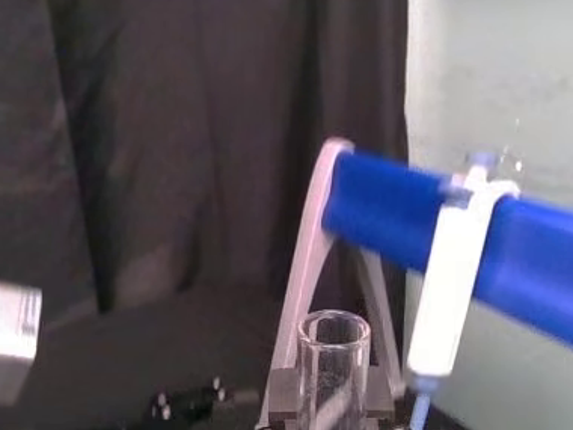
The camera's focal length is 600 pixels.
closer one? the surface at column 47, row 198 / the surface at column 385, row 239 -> Pretty sure it's the surface at column 385, row 239.
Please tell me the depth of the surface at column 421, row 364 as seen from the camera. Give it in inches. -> It's about 15 inches away.
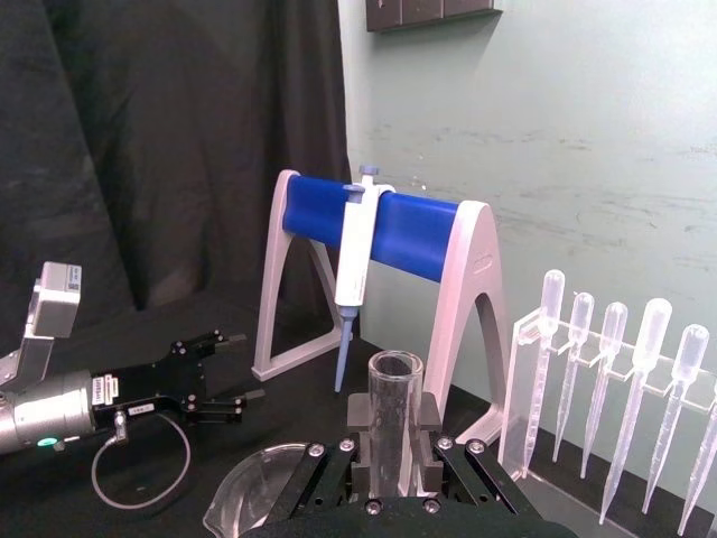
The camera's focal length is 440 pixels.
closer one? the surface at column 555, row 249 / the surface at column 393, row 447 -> Pretty sure it's the surface at column 393, row 447.
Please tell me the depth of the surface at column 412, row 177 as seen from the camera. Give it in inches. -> It's about 36 inches away.
